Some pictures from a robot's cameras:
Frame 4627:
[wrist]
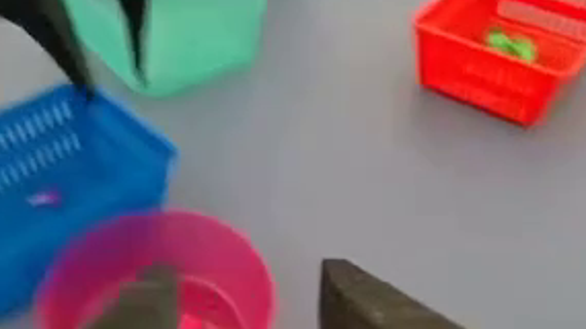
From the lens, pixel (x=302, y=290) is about 39.1 centimeters away.
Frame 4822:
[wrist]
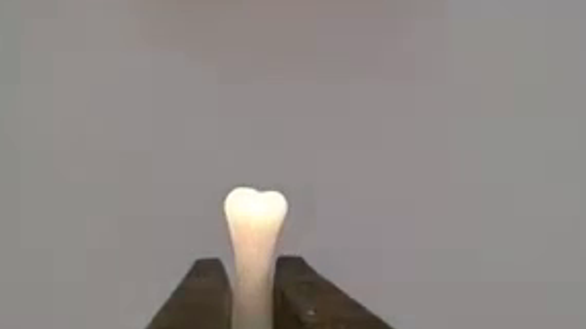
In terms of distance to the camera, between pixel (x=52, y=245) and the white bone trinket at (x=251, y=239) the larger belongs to pixel (x=52, y=245).
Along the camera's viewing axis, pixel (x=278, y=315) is 9.4 centimeters out.
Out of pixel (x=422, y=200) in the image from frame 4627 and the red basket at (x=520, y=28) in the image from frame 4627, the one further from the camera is the red basket at (x=520, y=28) in the image from frame 4627.
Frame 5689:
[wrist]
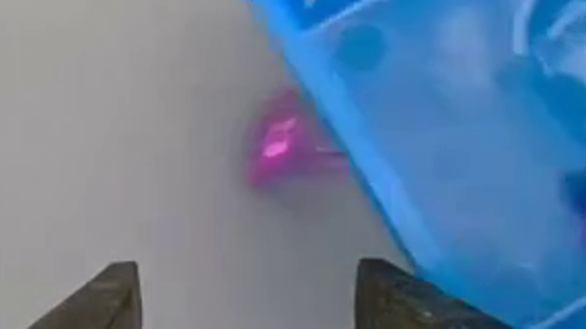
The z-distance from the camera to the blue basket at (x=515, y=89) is 16.2 centimeters.
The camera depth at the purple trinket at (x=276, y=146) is 15.8 centimeters.
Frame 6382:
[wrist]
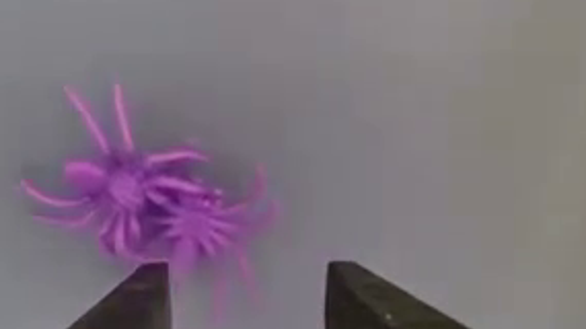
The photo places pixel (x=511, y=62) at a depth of 13.4 centimeters.
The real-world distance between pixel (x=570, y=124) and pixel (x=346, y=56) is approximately 4.9 centimeters.
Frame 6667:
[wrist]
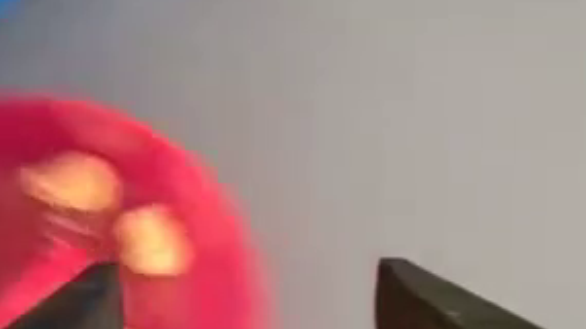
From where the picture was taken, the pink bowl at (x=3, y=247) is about 18.2 centimeters away.
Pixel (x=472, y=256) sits 25.4 centimeters from the camera.
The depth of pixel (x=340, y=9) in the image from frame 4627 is 63.0 centimeters.
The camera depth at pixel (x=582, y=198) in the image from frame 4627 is 46.1 centimeters.
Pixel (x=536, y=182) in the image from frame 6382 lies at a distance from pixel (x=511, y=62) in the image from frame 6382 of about 2.6 centimeters.
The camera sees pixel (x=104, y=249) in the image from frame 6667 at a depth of 19.5 centimeters.
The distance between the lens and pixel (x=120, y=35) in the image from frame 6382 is 11.1 centimeters.
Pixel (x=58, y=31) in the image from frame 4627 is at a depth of 32.4 centimeters.
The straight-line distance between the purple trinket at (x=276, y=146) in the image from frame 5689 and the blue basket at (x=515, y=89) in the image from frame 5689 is 5.5 centimeters.
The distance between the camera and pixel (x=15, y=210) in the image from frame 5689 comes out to 15.2 centimeters.
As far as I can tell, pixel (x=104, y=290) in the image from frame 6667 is 8.8 centimeters from the camera.
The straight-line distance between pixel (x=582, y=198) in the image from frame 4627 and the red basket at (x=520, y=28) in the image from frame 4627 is 19.8 centimeters.
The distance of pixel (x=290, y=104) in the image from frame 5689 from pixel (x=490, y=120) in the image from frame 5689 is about 4.5 centimeters.
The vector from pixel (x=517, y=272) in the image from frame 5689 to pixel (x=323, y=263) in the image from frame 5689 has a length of 4.2 centimeters.
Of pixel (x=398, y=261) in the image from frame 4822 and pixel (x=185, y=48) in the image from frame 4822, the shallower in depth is pixel (x=398, y=261) in the image from frame 4822.
